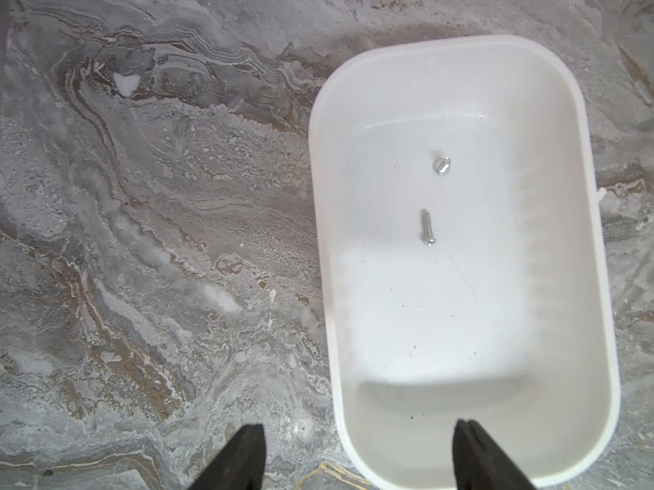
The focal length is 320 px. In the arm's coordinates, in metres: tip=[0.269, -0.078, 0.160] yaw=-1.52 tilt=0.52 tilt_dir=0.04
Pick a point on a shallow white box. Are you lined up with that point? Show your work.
Shallow white box: pixel (468, 326)
Spot straight below the gripper: (358, 337)
Offset right in the image ≈ 0.082 m
Offset up in the image ≈ 0.006 m
Image right, in the arm's axes = (cos(yaw), sin(yaw)) = (cos(-1.52), sin(-1.52)) = (0.051, -0.999)
Image up, in the arm's axes = (-sin(yaw), cos(yaw)) = (0.999, 0.051)
Move = offset right × image right + offset up × image up = 0.082 × (0.051, -0.999) + 0.006 × (0.999, 0.051) = (0.010, -0.082) m
New position = tip + move = (0.269, -0.078) + (0.010, -0.082) = (0.279, -0.160) m
Length of the move = √(0.010² + (-0.082)²) = 0.083 m
Lined up (within 0.02 m)? 0.083 ≥ 0.02, so no
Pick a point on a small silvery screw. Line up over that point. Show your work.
Small silvery screw: pixel (425, 213)
Spot straight below the gripper: (358, 337)
Offset right in the image ≈ 0.050 m
Offset up in the image ≈ 0.087 m
Image right, in the arm's axes = (cos(yaw), sin(yaw)) = (cos(-1.52), sin(-1.52)) = (0.051, -0.999)
Image up, in the arm's axes = (-sin(yaw), cos(yaw)) = (0.999, 0.051)
Move = offset right × image right + offset up × image up = 0.050 × (0.051, -0.999) + 0.087 × (0.999, 0.051) = (0.089, -0.046) m
New position = tip + move = (0.269, -0.078) + (0.089, -0.046) = (0.358, -0.124) m
Length of the move = √(0.089² + (-0.046)²) = 0.100 m
Already lined up (within 0.02 m)? 0.100 ≥ 0.02, so no
